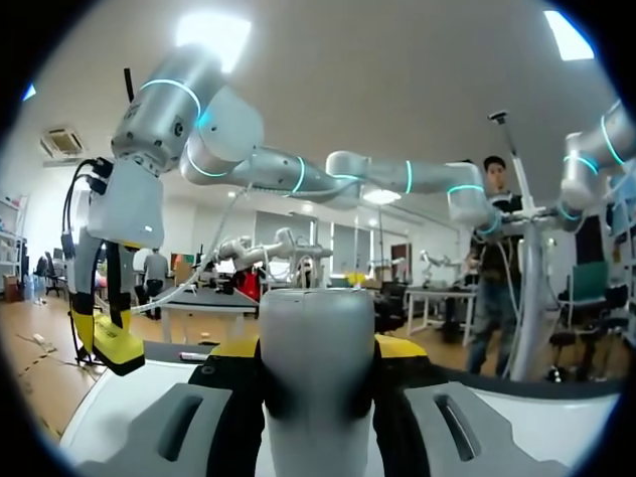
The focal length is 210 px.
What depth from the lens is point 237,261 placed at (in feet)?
4.633

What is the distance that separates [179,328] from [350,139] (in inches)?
141.68

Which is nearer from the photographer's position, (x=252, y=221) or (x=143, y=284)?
(x=143, y=284)

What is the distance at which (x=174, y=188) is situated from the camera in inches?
141.87

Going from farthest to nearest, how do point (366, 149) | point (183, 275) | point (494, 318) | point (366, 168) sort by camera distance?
1. point (366, 149)
2. point (183, 275)
3. point (494, 318)
4. point (366, 168)

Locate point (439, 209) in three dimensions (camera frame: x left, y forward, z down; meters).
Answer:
(-2.731, 4.234, -0.670)

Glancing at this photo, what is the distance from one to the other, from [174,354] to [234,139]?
1.503ft

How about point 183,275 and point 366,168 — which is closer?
point 366,168

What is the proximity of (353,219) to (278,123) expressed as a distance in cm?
334.2

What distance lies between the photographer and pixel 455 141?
218.0 cm

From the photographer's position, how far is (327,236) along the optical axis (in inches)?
198.65

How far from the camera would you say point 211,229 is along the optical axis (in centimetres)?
415.2

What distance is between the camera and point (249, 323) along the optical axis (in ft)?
11.210

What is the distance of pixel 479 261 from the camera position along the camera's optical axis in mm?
1245

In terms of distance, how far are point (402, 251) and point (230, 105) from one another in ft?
17.366

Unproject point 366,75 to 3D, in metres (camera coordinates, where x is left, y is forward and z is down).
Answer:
(-0.434, 1.493, -1.494)

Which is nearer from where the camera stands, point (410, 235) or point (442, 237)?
point (442, 237)

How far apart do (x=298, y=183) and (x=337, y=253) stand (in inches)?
184.16

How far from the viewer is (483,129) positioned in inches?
70.00

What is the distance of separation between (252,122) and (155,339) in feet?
9.984

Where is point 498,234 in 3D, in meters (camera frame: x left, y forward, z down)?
(-0.764, 0.663, -0.023)

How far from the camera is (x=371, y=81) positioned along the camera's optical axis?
5.060ft

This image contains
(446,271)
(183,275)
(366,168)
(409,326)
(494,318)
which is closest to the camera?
(366,168)
